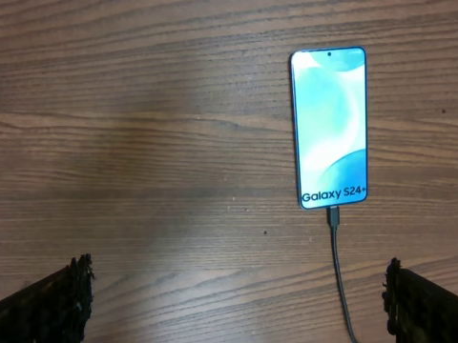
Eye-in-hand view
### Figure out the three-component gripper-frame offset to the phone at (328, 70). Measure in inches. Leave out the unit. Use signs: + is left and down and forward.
(-3.3, -1.2, +9.4)

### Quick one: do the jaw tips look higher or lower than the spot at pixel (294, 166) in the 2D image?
lower

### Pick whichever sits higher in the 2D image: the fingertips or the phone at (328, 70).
the phone at (328, 70)

